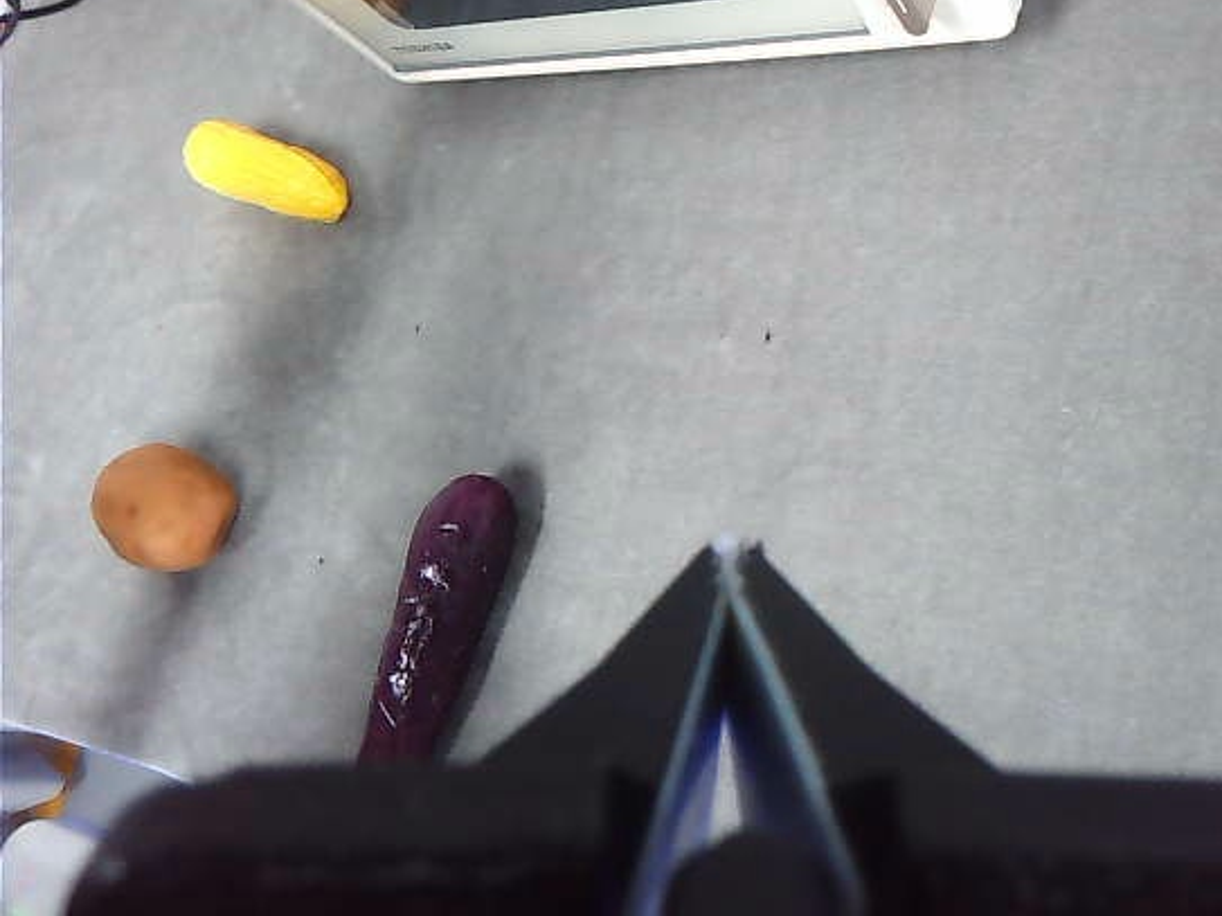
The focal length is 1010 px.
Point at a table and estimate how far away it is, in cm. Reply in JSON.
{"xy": [1081, 331], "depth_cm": 42.0}
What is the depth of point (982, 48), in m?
0.477
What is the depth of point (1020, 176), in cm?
45.0
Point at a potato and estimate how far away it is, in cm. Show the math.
Pixel: (163, 507)
Opposite edges: (143, 568), (183, 448)
Span in pixels = sqrt((183 - 143)^2 + (568 - 448)^2) = 126 px
Real span: about 6.6 cm
Depth = focal length * real span / span in pixels = 1010 * 6.6 / 126 = 52.9 cm
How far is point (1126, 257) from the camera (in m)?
0.421
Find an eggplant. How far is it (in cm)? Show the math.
Pixel: (433, 611)
Opposite edges: (394, 609), (485, 633)
Span in pixels = sqrt((485 - 394)^2 + (633 - 609)^2) = 94 px
Real span: about 4.4 cm
Depth = focal length * real span / span in pixels = 1010 * 4.4 / 94 = 47.3 cm
